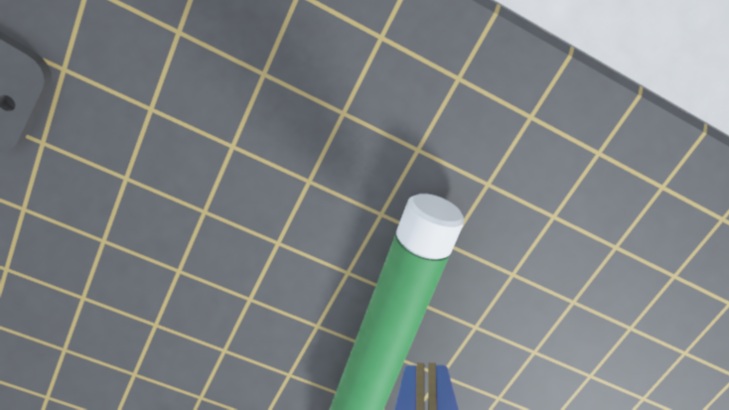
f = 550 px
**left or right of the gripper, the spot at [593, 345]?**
Right

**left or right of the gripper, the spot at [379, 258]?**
Left

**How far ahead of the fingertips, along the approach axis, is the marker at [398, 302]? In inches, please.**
~0.6 in

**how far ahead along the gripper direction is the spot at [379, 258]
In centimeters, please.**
~3.1 cm

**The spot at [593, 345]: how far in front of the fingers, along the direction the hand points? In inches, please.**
~1.3 in

